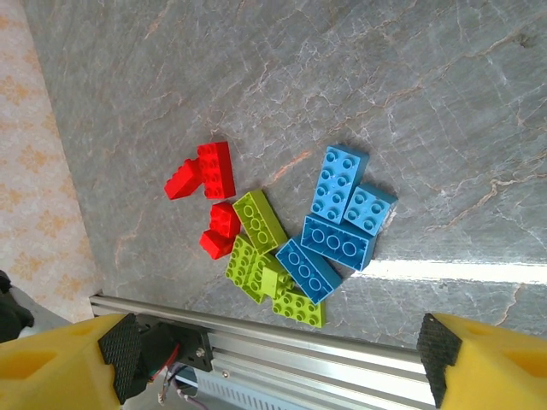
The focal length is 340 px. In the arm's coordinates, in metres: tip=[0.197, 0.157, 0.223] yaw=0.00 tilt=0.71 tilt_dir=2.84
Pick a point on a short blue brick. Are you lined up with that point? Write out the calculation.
Short blue brick: pixel (343, 243)
Where the gripper would land if lowered vertically: (453, 192)
Offset right in the picture: about -0.079 m
Offset up in the picture: about -0.054 m
Picture right, in the arm's axes = (cos(yaw), sin(yaw)) = (cos(0.00), sin(0.00)) = (1.000, 0.000)
Picture up, in the arm's axes = (-sin(yaw), cos(yaw)) = (0.000, 1.000)
Move = offset right * picture right + offset up * picture up = -0.079 * (1.000, 0.000) + (-0.054) * (0.000, 1.000) = (-0.079, -0.054) m
New position = tip + move = (0.197, 0.157) + (-0.079, -0.054) = (0.118, 0.103) m
Length of the move = sqrt((-0.079)^2 + (-0.054)^2) = 0.096 m
Lined up (within 0.02 m)? 0.096 >= 0.02, so no
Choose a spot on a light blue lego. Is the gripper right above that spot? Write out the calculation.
Light blue lego: pixel (344, 164)
Where the gripper would land if lowered vertically: (453, 192)
Offset right in the picture: about -0.080 m
Offset up in the picture: about 0.017 m
Picture right, in the arm's axes = (cos(yaw), sin(yaw)) = (cos(0.00), sin(0.00)) = (1.000, 0.000)
Picture up, in the arm's axes = (-sin(yaw), cos(yaw)) = (0.000, 1.000)
Move = offset right * picture right + offset up * picture up = -0.080 * (1.000, 0.000) + 0.017 * (0.000, 1.000) = (-0.080, 0.017) m
New position = tip + move = (0.197, 0.157) + (-0.080, 0.017) = (0.117, 0.174) m
Length of the move = sqrt((-0.080)^2 + 0.017^2) = 0.082 m
Lined up (within 0.02 m)? 0.082 >= 0.02, so no
